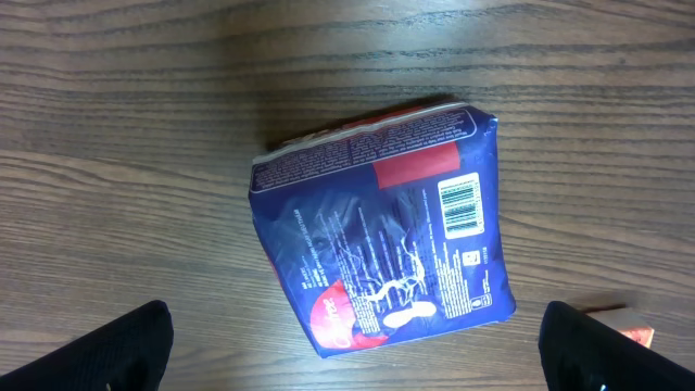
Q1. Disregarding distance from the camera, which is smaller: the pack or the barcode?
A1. the barcode

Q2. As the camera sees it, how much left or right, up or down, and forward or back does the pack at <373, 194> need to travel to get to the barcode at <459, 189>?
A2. right by 39 mm; up by 2 mm; back by 0 mm

